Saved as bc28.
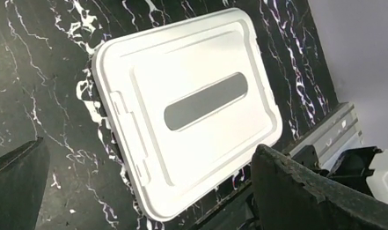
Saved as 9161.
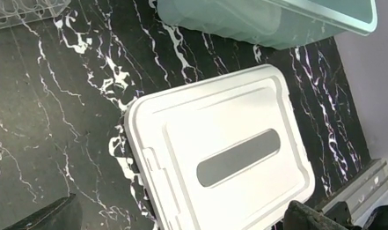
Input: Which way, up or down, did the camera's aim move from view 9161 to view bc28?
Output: down
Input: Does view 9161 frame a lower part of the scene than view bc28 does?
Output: no
